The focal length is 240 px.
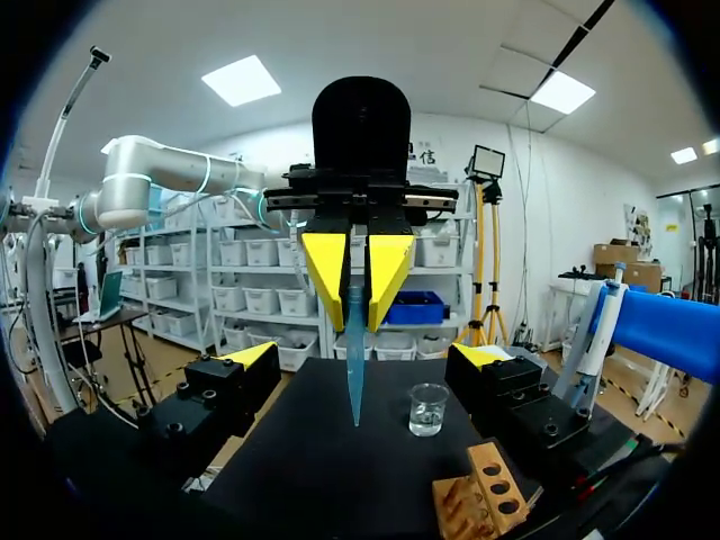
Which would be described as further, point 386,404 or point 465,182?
point 465,182

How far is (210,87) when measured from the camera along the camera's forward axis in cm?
136.9

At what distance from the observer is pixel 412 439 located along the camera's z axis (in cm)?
31.7

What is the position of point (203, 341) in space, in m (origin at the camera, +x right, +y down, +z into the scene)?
(-1.691, 0.825, 1.961)

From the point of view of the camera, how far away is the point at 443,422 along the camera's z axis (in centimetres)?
35.2

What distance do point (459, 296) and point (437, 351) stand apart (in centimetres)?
60.4

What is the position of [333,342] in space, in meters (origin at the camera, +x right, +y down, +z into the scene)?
(-0.255, 0.650, 1.844)

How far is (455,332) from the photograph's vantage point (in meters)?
2.057

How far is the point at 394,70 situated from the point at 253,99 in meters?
1.373

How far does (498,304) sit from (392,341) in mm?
1215

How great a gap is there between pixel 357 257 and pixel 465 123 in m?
1.990

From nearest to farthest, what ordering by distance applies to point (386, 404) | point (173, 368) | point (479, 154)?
point (386, 404) < point (479, 154) < point (173, 368)

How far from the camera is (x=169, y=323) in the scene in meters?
2.069

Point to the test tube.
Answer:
(357, 377)

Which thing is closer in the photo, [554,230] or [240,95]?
[240,95]

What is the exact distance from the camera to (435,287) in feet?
7.402

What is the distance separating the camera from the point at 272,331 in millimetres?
2084

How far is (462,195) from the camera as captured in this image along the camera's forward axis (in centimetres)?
169.9
